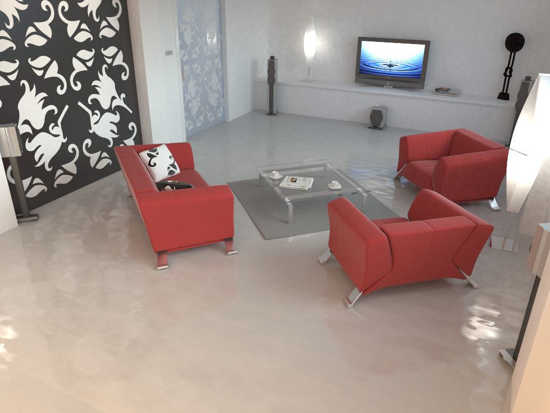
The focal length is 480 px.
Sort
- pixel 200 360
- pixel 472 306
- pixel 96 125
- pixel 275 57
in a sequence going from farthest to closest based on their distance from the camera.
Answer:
pixel 275 57
pixel 96 125
pixel 472 306
pixel 200 360

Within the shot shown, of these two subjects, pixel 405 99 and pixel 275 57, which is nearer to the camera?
pixel 405 99

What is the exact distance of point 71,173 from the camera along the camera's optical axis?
20.3ft

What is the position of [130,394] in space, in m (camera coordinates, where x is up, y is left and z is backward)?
(-1.26, 0.97, -3.21)

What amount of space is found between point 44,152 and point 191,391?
3.85 m

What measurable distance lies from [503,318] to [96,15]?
574cm

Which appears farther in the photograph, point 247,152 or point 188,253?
point 247,152

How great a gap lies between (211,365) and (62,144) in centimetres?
385

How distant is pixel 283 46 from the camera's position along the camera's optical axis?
33.6ft

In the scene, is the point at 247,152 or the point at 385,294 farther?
the point at 247,152

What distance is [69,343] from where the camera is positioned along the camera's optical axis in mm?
3644

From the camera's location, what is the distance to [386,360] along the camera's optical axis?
3.52 meters

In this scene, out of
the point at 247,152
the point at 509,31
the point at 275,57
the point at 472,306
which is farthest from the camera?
the point at 275,57

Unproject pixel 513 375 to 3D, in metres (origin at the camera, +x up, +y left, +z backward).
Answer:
(-1.17, -1.66, -3.32)

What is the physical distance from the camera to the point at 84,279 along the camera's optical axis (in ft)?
14.5

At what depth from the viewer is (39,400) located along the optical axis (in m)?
3.15

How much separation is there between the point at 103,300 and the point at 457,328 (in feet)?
9.80

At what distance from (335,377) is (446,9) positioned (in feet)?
24.9

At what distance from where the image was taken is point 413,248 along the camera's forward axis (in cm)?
389

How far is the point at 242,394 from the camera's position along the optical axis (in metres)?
3.21

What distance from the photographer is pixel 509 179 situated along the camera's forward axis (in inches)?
189

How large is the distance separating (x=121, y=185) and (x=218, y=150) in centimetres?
191

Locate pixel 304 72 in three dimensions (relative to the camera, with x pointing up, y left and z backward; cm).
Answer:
(288, -64, -1027)
